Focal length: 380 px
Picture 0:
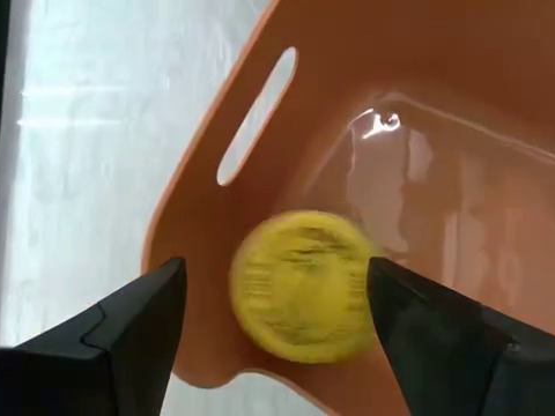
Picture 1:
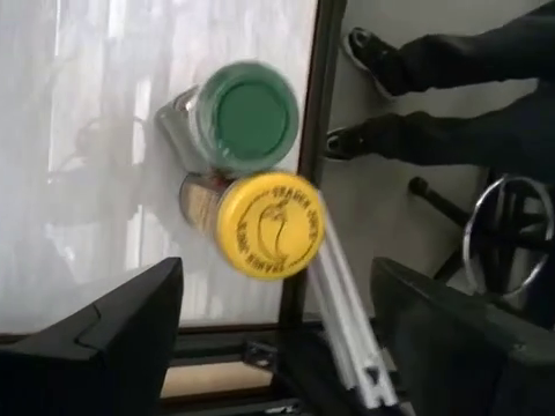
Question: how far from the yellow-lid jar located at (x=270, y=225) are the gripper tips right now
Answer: Approx. 2.4 inches.

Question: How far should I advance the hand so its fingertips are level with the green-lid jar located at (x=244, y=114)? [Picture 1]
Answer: Approx. 2.6 inches.

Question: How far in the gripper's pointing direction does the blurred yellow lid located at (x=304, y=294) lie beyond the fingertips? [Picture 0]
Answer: Approx. 0.5 inches.

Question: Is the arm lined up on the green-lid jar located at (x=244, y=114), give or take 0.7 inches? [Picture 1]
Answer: No.

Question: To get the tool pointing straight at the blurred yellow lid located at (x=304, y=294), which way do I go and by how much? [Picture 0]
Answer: Right by 0.4 inches, down by 0.5 inches.

